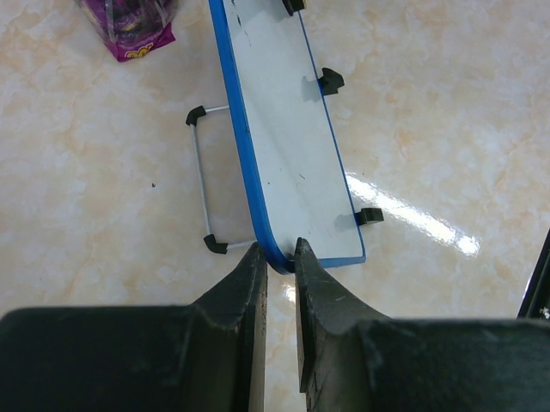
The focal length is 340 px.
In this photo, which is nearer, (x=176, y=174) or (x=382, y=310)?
(x=382, y=310)

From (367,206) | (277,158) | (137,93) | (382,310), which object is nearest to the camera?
(277,158)

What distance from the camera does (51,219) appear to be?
0.333 meters

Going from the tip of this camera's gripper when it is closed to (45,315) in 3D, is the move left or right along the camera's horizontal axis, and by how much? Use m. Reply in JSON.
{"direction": "left", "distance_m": 0.025}

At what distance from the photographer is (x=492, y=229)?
1.123 ft

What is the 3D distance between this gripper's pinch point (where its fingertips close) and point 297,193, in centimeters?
3.9

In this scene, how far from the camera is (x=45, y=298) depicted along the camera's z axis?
1.034 ft

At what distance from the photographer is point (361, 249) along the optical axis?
304 millimetres

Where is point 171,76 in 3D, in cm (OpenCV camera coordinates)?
(-12.1, -14.5, 37.4)

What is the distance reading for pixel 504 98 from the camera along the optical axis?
1.241 feet

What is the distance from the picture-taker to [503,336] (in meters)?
0.032

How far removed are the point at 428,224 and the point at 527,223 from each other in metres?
0.105

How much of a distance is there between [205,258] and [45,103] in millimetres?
249

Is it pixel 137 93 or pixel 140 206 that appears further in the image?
pixel 137 93

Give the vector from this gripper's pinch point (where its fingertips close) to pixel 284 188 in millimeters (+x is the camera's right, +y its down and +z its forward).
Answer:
(1, -28, 9)

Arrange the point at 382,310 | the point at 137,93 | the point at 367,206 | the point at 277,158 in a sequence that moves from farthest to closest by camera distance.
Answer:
the point at 137,93 > the point at 367,206 > the point at 382,310 > the point at 277,158

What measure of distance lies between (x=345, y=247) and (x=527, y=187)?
0.246 m

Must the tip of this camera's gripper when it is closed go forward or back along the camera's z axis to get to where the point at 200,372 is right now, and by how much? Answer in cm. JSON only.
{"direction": "back", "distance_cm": 10.5}

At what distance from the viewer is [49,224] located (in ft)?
1.089

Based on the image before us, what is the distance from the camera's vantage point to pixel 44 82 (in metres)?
0.368

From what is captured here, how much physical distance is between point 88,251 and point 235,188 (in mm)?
156

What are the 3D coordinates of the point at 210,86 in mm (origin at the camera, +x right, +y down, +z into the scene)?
(-76, -134, 372)

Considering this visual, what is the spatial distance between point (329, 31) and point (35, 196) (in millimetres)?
370

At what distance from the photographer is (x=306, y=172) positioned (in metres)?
0.205

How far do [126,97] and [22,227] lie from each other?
170 millimetres

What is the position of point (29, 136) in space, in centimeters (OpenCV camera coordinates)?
(-26.6, -7.4, 35.3)

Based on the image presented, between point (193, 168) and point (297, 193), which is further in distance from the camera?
point (193, 168)
